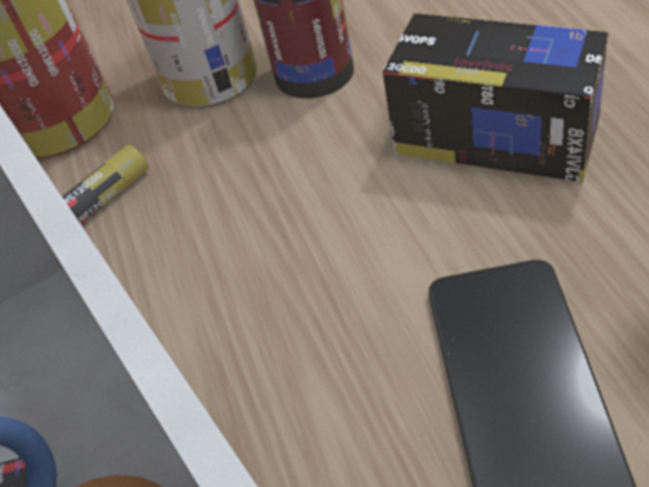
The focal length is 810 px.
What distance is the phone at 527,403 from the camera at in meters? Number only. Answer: 0.393
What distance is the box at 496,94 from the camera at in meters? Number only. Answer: 0.467
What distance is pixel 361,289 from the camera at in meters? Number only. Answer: 0.469
